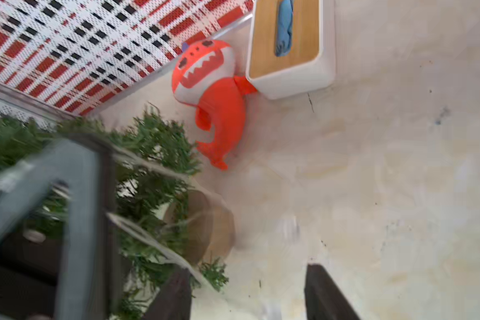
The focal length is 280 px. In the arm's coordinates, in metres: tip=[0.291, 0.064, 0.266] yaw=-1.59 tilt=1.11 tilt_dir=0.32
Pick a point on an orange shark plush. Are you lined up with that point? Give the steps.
Orange shark plush: pixel (206, 87)
Going straight down, the gripper lands at: (389, 308)
Gap right in the image ≈ -0.191 m
Gap up in the image ≈ 0.290 m
Image right, in the arm's axes = (cos(yaw), sin(yaw)) = (cos(-1.59), sin(-1.59)) = (-0.019, -1.000)
Image up, in the arm's axes = (-sin(yaw), cos(yaw)) = (1.000, -0.019)
Move = gap right × image right + gap up × image up = -0.191 × (-0.019, -1.000) + 0.290 × (1.000, -0.019) = (0.294, 0.185) m
Target = tip + move = (0.291, 0.064) + (0.294, 0.185) = (0.585, 0.249) m
Distance to move = √(0.294² + 0.185²) = 0.347 m
Lined up (within 0.02 m)? 0.347 ≥ 0.02, so no
